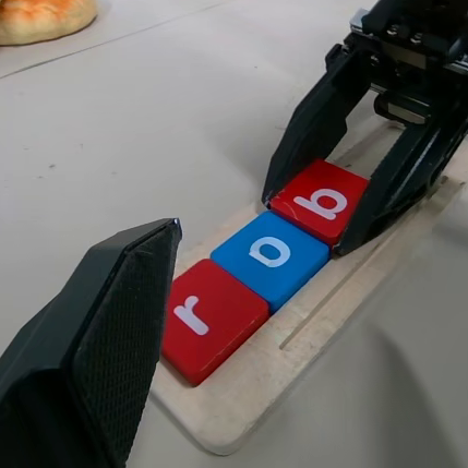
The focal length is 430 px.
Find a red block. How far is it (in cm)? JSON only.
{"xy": [213, 314], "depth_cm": 12.6}
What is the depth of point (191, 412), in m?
0.109
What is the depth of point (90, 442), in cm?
6.1
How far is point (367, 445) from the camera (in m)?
0.107
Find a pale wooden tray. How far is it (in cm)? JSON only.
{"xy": [220, 410], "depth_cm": 11.0}
